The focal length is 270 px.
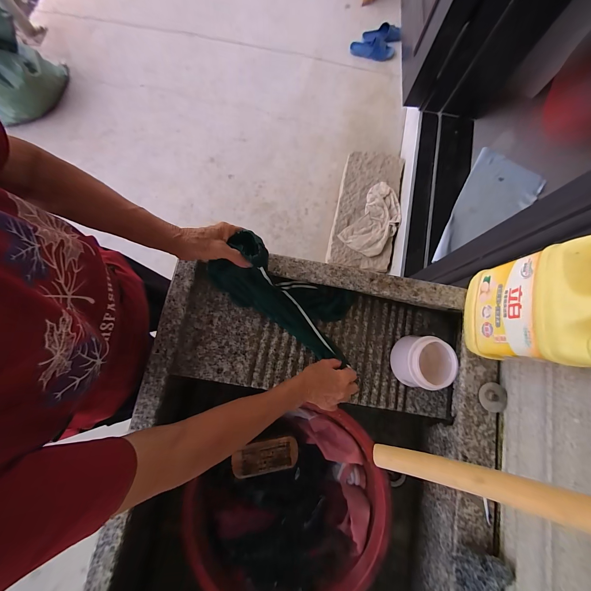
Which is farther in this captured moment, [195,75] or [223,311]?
[195,75]

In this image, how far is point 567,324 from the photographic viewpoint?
29.9cm

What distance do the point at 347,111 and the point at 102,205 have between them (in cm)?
150.9

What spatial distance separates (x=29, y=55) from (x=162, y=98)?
64.3 cm

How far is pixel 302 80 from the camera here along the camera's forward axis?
1.512 meters

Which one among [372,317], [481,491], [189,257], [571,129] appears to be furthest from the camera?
[571,129]

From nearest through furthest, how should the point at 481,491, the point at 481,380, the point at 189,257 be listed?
the point at 481,491 < the point at 189,257 < the point at 481,380

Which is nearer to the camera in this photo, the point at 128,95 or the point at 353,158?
the point at 353,158

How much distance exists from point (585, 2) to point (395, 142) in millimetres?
678

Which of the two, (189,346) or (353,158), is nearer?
(189,346)

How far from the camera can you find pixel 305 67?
151.4 cm

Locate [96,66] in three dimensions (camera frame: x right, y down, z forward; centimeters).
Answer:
(-118.2, -136.0, 157.6)

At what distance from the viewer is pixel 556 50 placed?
3.348 ft

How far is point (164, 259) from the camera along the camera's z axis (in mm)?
1205

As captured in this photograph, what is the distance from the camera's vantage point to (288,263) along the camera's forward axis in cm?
48.3

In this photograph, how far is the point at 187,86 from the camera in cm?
150.1

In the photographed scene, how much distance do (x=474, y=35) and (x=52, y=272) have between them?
4.730 feet

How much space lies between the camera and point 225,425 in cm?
34.8

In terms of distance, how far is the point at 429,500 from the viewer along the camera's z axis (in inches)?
21.91

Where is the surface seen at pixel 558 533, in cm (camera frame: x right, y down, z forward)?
(31.3, 28.3, 31.5)

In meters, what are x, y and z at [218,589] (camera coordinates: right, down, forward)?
(-0.132, 0.508, 0.458)

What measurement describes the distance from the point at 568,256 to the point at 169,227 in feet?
1.658

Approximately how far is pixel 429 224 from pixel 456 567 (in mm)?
1000
